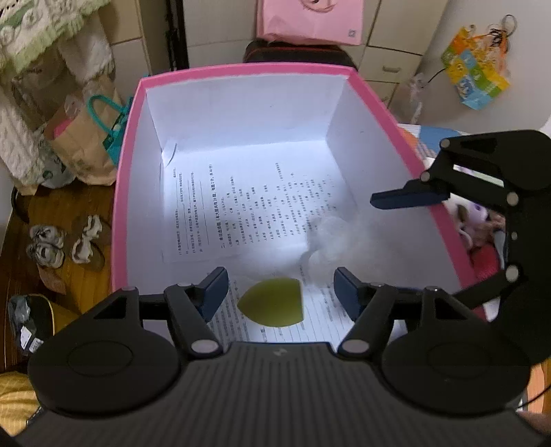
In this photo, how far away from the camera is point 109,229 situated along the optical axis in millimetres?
875

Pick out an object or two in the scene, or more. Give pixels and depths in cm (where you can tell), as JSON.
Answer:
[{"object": "pink box", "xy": [134, 114], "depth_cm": 16.0}, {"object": "pink tote bag", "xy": [310, 17], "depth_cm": 58.7}, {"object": "plush toy", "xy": [482, 226], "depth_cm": 23.5}, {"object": "white mesh bath puff", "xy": [335, 241]}, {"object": "green teardrop sponge", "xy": [273, 306]}]

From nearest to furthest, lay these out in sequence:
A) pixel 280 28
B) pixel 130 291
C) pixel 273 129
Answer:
pixel 130 291, pixel 273 129, pixel 280 28

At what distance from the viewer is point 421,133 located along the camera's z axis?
13.96 inches

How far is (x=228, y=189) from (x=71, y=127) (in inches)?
27.61

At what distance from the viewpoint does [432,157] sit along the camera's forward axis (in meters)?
0.33

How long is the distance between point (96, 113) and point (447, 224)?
927mm

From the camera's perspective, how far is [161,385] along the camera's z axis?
41 mm

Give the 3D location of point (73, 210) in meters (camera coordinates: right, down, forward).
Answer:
(-0.925, -0.010, 0.887)

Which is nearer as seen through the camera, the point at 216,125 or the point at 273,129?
the point at 216,125

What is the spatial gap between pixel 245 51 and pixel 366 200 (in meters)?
0.79

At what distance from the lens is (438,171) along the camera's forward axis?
136 millimetres

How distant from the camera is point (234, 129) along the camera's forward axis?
26.2 centimetres

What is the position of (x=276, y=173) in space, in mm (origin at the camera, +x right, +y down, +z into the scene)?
(-2, -42, 276)

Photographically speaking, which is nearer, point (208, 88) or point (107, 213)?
point (208, 88)

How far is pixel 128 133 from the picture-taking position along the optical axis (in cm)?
14.7

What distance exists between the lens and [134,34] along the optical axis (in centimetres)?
66.0

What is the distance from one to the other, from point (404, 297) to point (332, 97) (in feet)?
0.72
